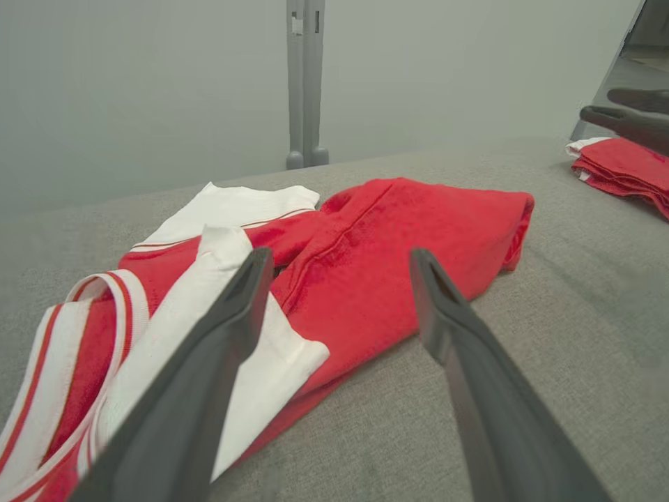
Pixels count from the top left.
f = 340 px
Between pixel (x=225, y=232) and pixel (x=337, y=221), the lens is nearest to pixel (x=225, y=232).
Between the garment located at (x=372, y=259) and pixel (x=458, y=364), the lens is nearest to pixel (x=458, y=364).
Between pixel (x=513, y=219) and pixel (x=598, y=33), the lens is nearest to pixel (x=513, y=219).
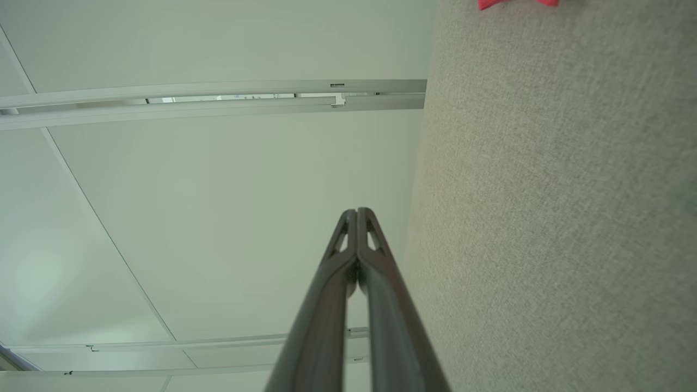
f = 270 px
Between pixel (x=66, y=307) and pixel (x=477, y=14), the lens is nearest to pixel (x=477, y=14).
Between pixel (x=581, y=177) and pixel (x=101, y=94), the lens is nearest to pixel (x=581, y=177).
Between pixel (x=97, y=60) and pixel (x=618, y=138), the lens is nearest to pixel (x=618, y=138).
